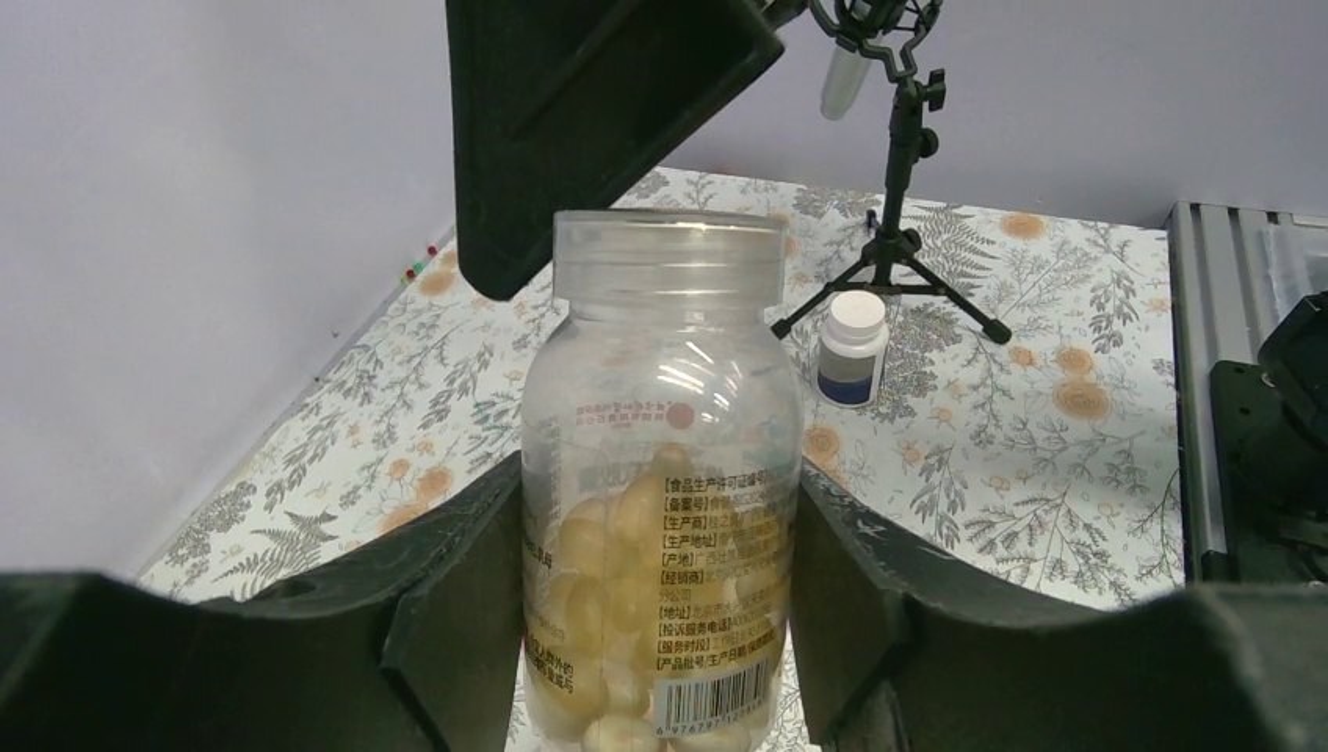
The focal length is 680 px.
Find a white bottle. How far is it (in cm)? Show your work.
Location: (855, 332)
Opposite edges: (821, 343), (883, 353)
Size in the image = √((883 − 821)² + (353 − 343)²) = 63 px
True size ≈ 4.5 cm
Distance = focal length × true size ÷ size in the image = 680 × 4.5 ÷ 63 = 48.6 cm
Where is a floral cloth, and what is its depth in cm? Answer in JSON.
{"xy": [1007, 453], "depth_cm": 49.5}
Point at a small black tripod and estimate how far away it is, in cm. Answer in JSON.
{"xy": [891, 249], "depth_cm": 56.4}
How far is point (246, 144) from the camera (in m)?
0.552
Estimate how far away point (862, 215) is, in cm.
69.6
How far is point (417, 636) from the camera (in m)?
0.074
